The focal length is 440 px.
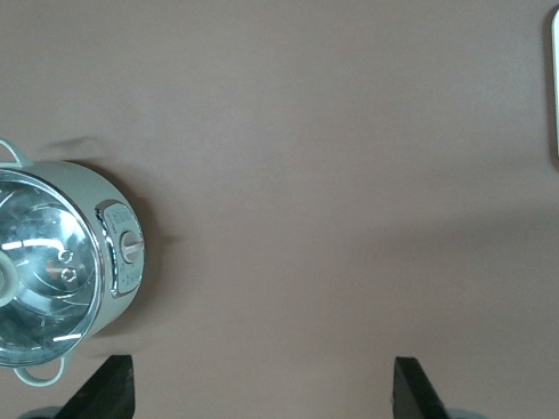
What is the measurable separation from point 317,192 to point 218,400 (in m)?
0.348

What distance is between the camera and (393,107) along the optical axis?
1.919 ft

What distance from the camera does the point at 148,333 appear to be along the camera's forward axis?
664mm

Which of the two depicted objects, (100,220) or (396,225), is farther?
(396,225)

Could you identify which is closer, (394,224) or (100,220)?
(100,220)

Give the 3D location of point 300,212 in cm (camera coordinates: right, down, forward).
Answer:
(3.0, 0.5, 61.6)

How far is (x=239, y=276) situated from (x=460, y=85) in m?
0.398

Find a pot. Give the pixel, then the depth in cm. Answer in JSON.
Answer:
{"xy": [26, 263], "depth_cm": 58.8}

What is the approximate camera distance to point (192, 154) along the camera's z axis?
24.48 inches

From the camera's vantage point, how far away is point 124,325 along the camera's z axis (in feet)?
2.186

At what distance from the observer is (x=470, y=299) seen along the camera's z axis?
0.606m

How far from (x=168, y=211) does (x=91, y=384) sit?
1.697ft

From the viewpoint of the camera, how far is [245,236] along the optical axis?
62.9cm

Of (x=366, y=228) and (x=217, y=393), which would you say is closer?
(x=366, y=228)

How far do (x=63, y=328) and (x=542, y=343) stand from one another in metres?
0.647

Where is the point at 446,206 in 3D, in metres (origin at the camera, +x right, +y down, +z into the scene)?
(0.227, -0.005, 0.593)

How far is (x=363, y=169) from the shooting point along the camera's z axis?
1.966 ft

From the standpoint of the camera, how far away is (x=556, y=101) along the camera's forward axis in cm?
55.7
